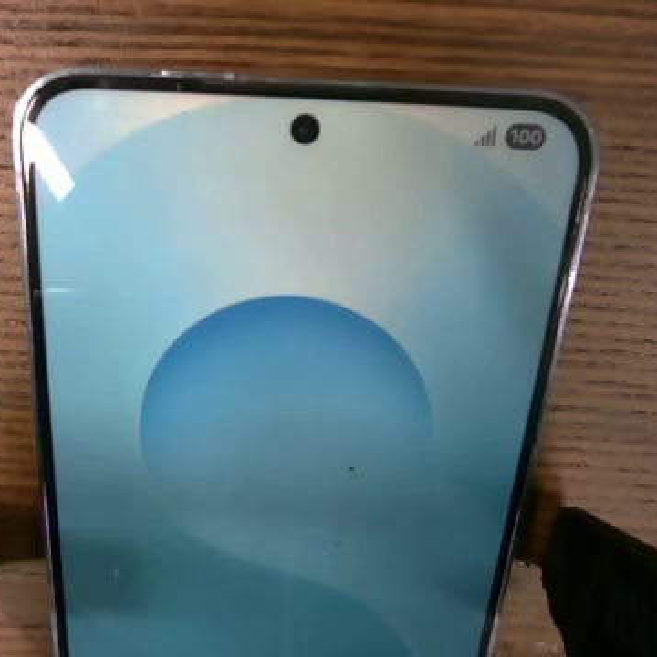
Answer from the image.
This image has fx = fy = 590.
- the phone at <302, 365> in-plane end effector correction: Right 0.2 in; up 1.2 in
